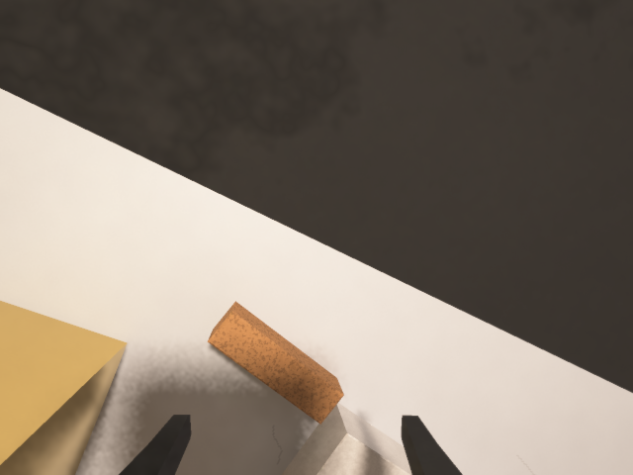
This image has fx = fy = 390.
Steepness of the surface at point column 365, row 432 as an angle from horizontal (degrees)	90
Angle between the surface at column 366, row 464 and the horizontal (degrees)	0
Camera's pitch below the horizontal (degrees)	82
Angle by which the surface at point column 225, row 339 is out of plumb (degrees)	90
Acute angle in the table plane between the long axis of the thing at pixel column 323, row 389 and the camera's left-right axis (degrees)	39
